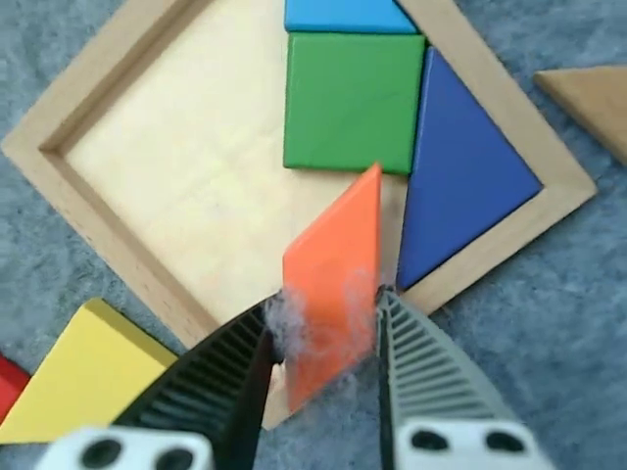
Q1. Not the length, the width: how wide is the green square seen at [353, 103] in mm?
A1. About 33 millimeters.

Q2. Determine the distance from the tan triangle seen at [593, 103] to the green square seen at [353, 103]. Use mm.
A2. About 57 millimeters.

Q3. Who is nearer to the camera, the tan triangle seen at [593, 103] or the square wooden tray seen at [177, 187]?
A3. The tan triangle.

